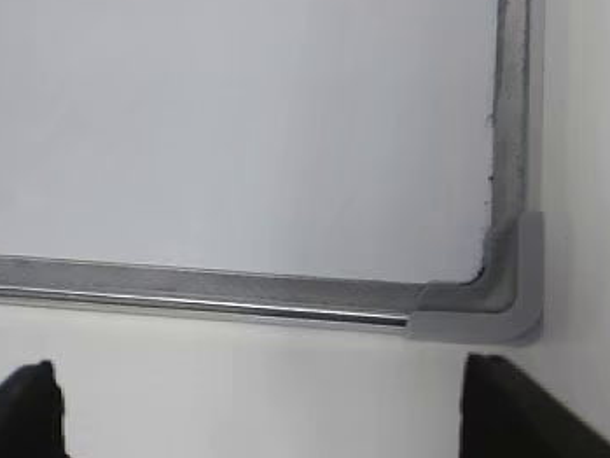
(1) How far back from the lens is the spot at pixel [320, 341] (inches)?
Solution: 12.2 inches
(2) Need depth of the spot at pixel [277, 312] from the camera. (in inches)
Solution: 12.0 inches
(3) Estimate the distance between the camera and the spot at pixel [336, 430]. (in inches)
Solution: 11.9 inches
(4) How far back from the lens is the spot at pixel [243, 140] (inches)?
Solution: 12.9 inches
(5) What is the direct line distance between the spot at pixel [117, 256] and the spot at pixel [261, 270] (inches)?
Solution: 2.2 inches
